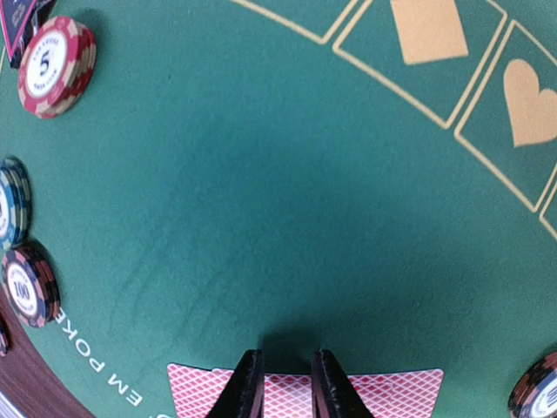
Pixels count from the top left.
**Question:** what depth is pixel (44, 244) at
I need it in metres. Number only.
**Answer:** 0.103

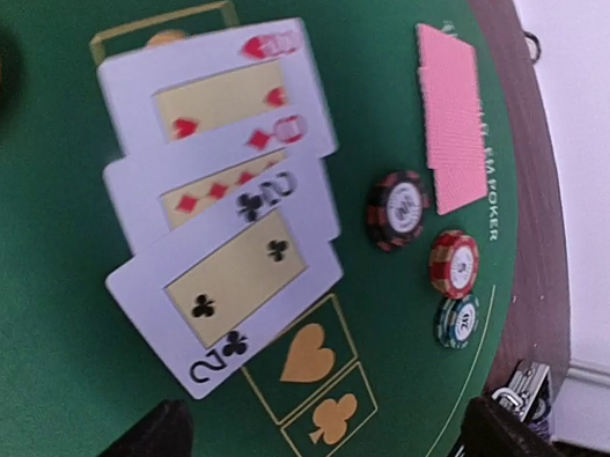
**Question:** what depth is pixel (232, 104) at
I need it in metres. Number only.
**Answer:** 0.143

